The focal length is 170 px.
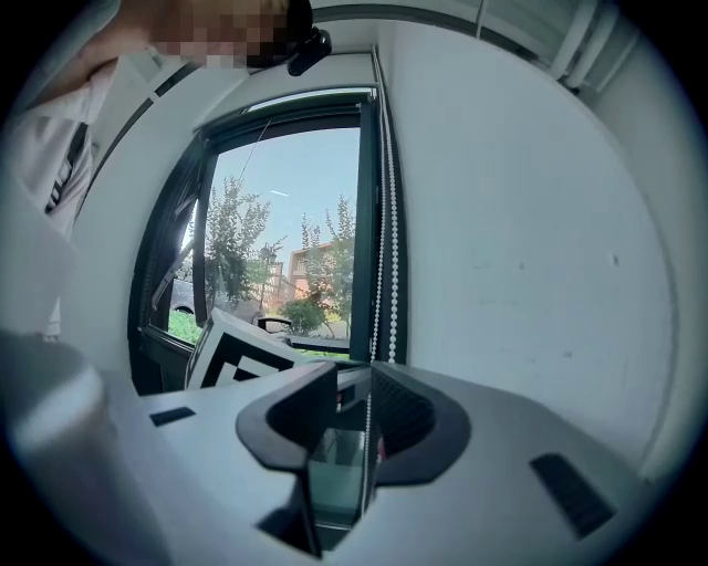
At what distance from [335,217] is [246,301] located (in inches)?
16.57

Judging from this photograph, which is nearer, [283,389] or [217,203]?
[283,389]

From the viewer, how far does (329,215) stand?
0.495 meters

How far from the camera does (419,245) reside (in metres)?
0.196

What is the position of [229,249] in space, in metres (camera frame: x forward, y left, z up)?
(0.528, 0.459, 0.112)

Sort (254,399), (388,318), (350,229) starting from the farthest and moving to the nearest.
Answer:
(350,229), (388,318), (254,399)

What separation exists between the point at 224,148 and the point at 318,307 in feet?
2.635

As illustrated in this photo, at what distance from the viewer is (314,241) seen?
50.1 centimetres

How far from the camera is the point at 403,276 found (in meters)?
0.233

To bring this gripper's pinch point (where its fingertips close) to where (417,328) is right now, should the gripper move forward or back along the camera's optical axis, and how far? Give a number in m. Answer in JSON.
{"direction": "forward", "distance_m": 0.081}

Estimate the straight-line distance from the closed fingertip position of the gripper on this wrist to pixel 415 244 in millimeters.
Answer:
169

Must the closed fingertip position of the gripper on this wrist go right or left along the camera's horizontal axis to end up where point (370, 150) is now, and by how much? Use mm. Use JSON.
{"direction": "right", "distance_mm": 44}

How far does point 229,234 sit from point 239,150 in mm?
382

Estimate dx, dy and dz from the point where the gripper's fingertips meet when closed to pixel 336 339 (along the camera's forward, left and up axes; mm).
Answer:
(395, 47, -135)

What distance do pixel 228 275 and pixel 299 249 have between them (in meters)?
0.302

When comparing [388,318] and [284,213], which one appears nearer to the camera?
[388,318]

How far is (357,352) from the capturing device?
252mm

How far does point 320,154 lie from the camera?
496mm

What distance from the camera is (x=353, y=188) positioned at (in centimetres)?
48.5

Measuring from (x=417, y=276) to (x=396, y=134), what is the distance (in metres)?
0.325

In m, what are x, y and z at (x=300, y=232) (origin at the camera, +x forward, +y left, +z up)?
(0.505, 0.170, 0.149)

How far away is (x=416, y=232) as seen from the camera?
209mm

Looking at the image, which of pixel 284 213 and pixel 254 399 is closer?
pixel 254 399

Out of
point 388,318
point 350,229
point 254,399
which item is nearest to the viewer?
point 254,399

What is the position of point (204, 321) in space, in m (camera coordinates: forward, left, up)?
(0.544, 0.621, -0.173)

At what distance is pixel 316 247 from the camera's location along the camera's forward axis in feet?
1.643

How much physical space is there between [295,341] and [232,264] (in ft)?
1.174
